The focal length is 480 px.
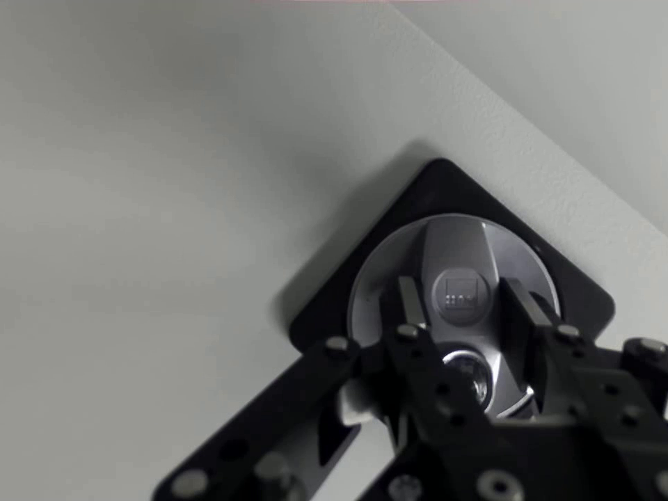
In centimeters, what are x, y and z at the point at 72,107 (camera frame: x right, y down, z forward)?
(-10.8, -5.9, 20.4)

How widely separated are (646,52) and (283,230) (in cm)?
17.0

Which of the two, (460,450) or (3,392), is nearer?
(460,450)

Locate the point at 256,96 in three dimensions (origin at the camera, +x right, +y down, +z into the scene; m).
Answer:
(-0.032, -0.065, 0.204)

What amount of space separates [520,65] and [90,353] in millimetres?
217

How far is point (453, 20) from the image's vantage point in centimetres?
20.7

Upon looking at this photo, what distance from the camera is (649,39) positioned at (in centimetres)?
19.0

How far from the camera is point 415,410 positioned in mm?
90

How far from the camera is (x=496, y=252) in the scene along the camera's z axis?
17.7 centimetres

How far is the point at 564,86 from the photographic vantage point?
204 mm

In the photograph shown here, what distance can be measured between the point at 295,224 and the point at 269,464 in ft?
0.42

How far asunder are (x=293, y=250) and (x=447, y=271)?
68 mm

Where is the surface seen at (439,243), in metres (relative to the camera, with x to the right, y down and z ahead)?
(0.038, -0.003, 0.170)

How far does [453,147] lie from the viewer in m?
0.21

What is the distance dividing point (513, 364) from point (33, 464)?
18.3cm

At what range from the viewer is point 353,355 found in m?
0.12

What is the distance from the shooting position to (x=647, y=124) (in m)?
0.20

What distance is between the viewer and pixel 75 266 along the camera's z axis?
19.7 cm

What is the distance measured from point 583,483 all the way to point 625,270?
0.16 metres

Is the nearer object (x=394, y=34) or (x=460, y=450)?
(x=460, y=450)

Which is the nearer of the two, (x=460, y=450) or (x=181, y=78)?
(x=460, y=450)
